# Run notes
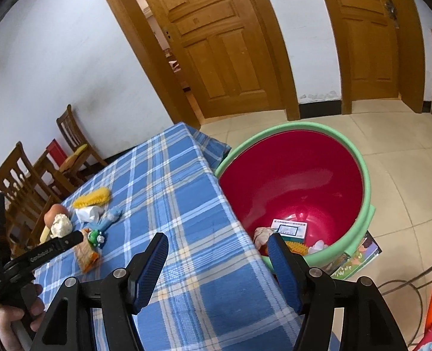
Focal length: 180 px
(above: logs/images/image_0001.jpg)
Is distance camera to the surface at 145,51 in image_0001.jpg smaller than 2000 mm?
yes
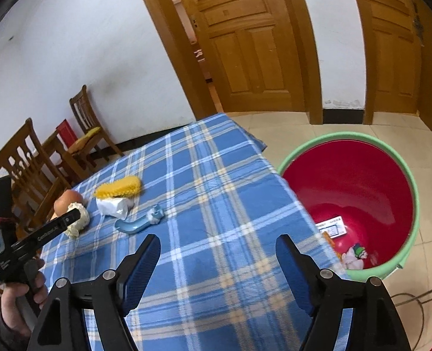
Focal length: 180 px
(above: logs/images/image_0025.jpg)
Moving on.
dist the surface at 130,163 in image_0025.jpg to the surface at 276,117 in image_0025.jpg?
around 1315 mm
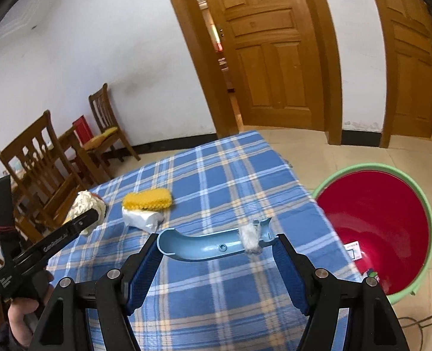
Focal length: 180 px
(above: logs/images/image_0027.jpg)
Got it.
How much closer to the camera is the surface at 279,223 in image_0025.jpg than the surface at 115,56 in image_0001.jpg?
867 mm
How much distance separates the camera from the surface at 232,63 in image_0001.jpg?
around 1293 mm
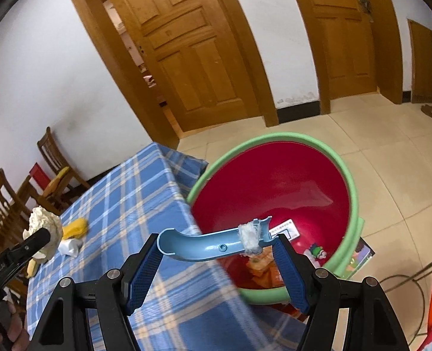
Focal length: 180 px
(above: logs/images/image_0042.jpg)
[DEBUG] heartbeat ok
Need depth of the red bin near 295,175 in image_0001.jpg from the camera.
around 365 mm
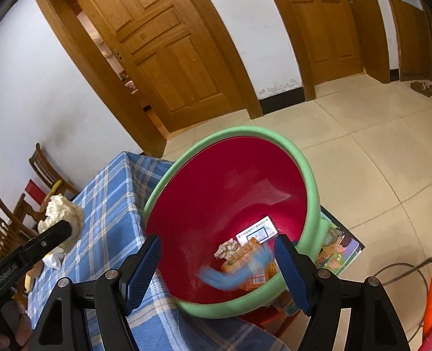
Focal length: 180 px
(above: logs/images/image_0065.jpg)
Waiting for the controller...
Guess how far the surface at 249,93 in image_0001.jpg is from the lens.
around 1440 mm
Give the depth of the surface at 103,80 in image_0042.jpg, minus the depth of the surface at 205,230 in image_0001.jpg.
853 mm
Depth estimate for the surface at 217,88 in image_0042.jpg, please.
around 1395 mm
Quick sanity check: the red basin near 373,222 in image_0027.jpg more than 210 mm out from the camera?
yes
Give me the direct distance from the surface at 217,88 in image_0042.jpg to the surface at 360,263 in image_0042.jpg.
around 1463 mm
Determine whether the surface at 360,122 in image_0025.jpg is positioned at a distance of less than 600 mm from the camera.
no
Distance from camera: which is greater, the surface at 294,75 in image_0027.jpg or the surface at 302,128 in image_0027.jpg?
the surface at 302,128 in image_0027.jpg
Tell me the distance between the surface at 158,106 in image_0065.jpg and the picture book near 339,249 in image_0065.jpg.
around 1671 mm
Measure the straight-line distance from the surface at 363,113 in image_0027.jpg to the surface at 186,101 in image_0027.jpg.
around 1335 mm
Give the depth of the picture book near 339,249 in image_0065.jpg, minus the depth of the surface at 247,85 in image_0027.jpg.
-1160 mm
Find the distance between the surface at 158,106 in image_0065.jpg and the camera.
around 1550 mm
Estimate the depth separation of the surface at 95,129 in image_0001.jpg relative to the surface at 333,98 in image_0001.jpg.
around 517 mm
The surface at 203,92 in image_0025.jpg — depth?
around 1387 mm
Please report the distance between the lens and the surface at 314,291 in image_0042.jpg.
around 59 mm
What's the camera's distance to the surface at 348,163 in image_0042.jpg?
around 817 mm
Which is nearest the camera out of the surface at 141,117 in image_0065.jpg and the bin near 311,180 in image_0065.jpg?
the bin near 311,180 in image_0065.jpg
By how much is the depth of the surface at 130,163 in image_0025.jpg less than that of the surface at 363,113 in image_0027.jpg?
525 mm
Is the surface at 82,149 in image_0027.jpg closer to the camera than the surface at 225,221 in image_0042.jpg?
no
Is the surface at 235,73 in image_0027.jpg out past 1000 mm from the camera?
yes
